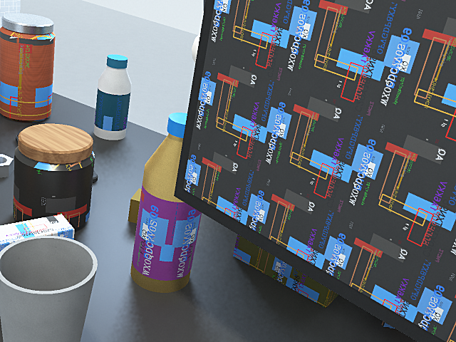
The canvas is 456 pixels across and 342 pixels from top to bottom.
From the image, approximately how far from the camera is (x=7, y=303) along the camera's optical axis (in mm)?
368

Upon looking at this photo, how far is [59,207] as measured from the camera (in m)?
0.58

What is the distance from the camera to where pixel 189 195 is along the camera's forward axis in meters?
0.45

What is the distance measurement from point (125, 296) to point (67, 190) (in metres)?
0.13

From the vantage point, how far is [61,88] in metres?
3.38

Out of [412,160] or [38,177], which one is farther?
[38,177]

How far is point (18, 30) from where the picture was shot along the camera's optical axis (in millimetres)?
791

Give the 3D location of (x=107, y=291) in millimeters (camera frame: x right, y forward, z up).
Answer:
(-116, 533, -115)

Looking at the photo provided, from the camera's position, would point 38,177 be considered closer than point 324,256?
No

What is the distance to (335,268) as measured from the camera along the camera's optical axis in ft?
1.24

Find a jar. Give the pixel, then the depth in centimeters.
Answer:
[53,174], 56.4 centimeters

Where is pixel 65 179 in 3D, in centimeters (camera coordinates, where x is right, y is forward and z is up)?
(-16.8, 57.2, -0.9)

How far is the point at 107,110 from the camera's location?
83.3 centimetres

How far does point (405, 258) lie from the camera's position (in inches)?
13.49

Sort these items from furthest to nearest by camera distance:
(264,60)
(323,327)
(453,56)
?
(323,327) > (264,60) > (453,56)

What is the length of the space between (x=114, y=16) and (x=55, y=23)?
2.791ft

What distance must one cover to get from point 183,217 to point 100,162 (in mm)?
305

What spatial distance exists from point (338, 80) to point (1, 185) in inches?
18.93
